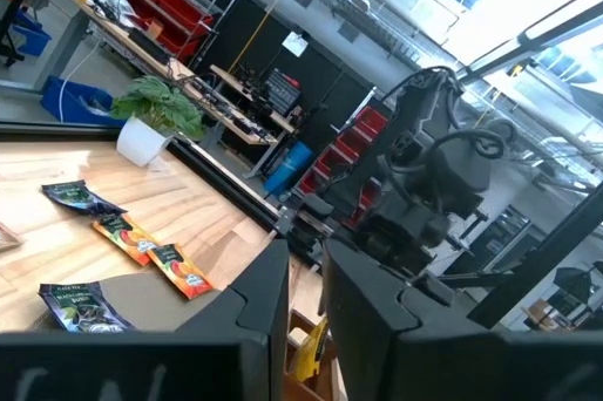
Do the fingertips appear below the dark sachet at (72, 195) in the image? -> Yes.
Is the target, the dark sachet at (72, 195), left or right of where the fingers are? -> Left.
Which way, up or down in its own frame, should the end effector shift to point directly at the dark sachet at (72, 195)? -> Down.
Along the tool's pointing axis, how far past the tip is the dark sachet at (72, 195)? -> 12.0 in.
